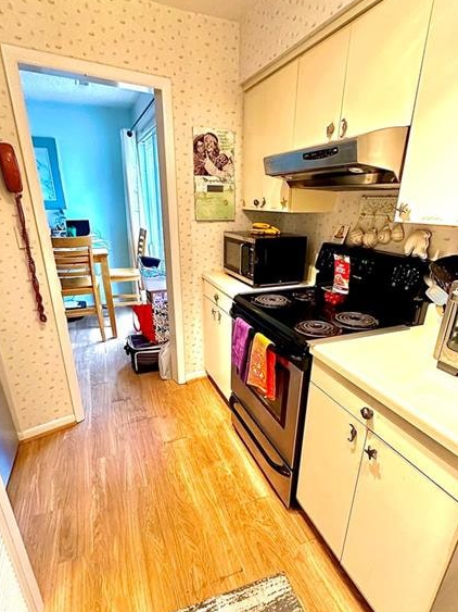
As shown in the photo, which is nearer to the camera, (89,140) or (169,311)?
(169,311)

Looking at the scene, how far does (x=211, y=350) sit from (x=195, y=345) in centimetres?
23

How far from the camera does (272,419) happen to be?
1560 mm

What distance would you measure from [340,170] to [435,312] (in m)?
0.73

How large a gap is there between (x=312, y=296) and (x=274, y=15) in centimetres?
149

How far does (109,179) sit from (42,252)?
9.82ft

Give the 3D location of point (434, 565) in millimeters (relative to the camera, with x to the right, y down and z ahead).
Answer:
(553, 701, 810)

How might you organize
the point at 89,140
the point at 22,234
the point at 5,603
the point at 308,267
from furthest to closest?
the point at 89,140 → the point at 308,267 → the point at 22,234 → the point at 5,603

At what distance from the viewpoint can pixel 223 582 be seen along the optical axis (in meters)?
1.23

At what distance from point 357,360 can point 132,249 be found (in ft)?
14.1

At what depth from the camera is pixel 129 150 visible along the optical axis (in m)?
4.43

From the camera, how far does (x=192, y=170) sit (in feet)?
7.63

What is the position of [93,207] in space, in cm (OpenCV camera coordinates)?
(-183, -130, 452)

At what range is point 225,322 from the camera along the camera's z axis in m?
2.15

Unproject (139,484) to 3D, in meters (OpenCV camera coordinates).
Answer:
(-0.50, 0.99, 1.70)

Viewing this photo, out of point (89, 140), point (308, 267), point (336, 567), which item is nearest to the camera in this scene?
point (336, 567)

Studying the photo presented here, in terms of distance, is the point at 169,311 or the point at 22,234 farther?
the point at 169,311

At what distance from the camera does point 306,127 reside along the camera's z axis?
1.72m

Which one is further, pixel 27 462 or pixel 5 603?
pixel 27 462

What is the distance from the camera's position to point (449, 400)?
34.7 inches

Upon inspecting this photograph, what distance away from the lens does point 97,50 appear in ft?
6.30

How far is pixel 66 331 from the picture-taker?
2.12m

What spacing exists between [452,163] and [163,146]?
1.72 metres
